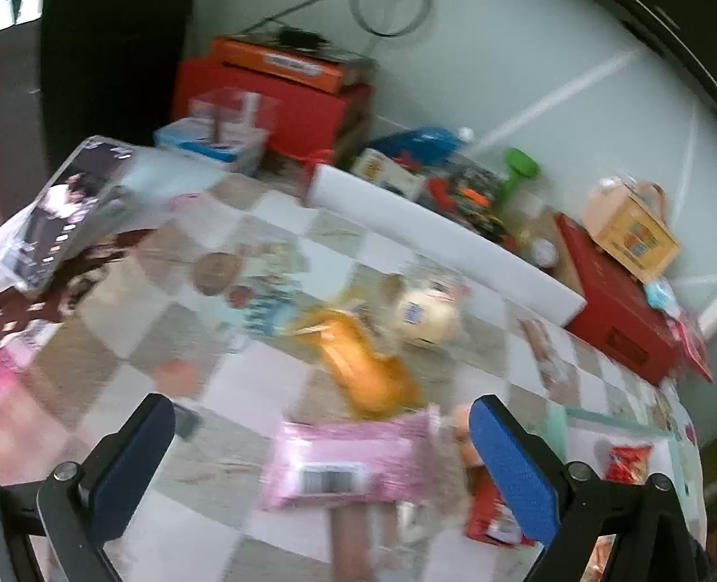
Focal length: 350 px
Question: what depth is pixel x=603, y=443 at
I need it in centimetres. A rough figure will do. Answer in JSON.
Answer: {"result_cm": 30}

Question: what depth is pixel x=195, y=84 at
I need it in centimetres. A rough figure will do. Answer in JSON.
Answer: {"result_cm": 47}

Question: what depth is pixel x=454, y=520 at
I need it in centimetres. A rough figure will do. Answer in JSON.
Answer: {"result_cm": 21}

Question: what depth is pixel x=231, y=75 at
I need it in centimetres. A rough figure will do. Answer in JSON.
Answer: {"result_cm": 46}

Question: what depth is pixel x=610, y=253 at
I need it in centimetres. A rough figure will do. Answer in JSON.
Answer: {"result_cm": 57}

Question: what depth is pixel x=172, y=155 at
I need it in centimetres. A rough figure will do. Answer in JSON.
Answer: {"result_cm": 39}

